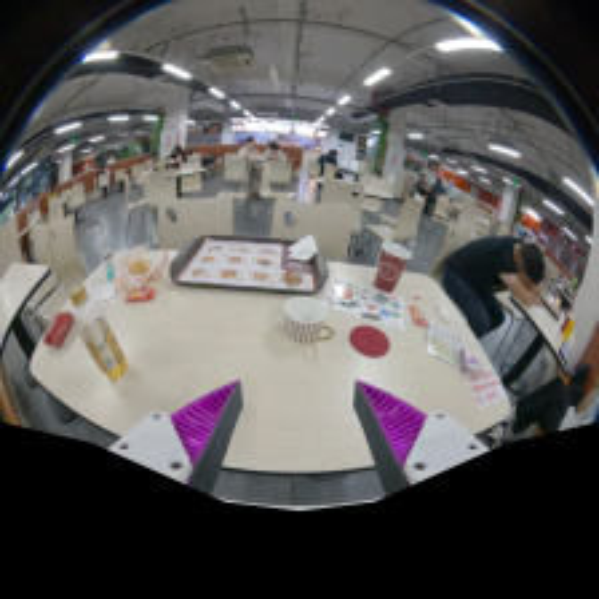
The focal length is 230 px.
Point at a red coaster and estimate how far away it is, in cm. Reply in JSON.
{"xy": [370, 340], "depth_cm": 47.7}
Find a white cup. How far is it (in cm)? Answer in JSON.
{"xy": [306, 311], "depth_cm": 45.5}
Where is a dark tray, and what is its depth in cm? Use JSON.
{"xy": [180, 263], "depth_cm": 60.2}
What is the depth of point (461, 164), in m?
5.221
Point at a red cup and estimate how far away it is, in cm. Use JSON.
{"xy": [394, 258], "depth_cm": 56.0}
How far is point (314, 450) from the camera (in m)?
0.279
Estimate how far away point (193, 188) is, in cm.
294.9
